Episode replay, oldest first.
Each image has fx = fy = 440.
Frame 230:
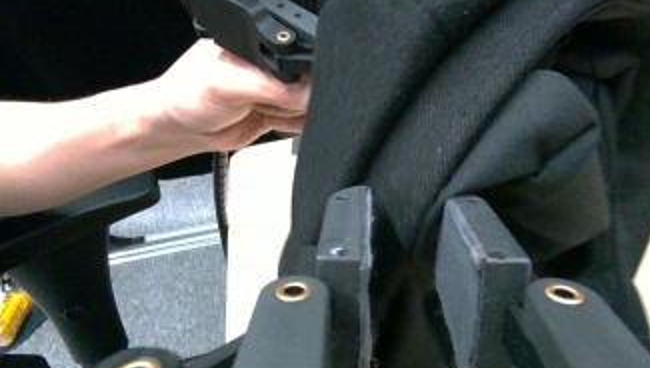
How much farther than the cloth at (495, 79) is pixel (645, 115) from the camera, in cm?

5.5 cm.

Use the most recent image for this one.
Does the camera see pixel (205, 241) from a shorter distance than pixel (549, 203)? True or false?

False.

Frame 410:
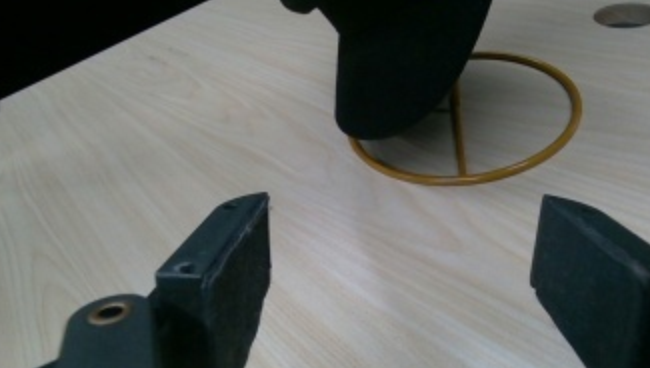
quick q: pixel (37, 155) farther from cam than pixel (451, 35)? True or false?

True.

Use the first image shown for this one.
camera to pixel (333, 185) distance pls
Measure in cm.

11.8 cm.

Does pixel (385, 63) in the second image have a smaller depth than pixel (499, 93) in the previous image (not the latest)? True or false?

False.

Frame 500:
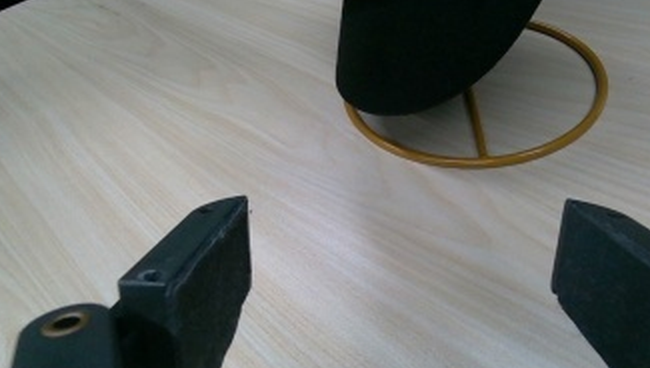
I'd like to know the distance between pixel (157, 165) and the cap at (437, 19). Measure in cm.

19.1 cm.

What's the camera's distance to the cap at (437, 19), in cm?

16.4 cm.

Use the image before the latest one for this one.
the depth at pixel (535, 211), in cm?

22.1 cm.

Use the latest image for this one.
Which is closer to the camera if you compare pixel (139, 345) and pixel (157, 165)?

Pixel (139, 345).

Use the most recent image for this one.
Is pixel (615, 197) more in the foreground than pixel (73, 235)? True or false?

True.

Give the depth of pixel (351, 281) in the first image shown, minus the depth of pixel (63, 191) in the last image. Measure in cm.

-20.4 cm.

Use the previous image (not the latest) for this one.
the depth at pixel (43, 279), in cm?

28.9 cm.

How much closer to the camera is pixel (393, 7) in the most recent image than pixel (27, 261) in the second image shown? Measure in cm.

13.2 cm.

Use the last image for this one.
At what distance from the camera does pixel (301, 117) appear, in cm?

28.0 cm.

